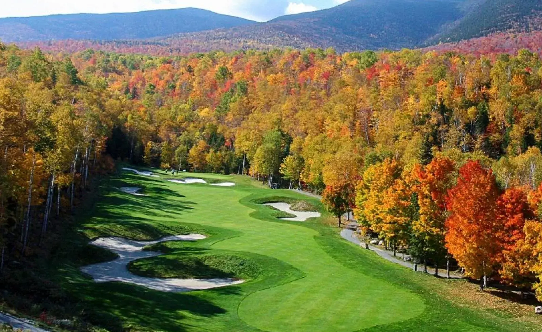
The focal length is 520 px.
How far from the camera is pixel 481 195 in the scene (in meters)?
44.4

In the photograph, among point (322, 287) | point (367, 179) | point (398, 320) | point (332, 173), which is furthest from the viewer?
point (332, 173)

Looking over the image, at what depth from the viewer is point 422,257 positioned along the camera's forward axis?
167 feet

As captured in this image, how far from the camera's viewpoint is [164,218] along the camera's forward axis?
69624 millimetres

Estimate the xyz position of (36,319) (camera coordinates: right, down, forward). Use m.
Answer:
(-11.97, 7.96, 28.24)

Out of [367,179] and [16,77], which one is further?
[16,77]

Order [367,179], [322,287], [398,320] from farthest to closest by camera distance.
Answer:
1. [367,179]
2. [322,287]
3. [398,320]

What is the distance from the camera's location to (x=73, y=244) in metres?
52.0

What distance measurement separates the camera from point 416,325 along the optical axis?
3480 centimetres

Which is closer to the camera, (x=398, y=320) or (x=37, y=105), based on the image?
(x=398, y=320)

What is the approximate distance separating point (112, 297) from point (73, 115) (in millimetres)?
30287

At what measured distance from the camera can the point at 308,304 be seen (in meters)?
38.4

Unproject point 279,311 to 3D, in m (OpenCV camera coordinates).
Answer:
(0.71, 10.41, 37.02)

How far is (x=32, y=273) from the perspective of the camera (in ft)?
138

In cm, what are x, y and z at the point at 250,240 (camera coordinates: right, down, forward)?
(-213, 843, 5892)

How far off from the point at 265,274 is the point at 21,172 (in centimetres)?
2182

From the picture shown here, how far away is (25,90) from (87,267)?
33.6 m

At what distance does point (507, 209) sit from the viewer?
44680mm

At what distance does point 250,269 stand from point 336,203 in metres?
31.0

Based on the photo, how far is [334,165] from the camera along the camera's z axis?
77603 mm

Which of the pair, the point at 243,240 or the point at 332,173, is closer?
the point at 243,240

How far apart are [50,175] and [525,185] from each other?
54.9 metres

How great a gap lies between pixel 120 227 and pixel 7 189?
765 inches
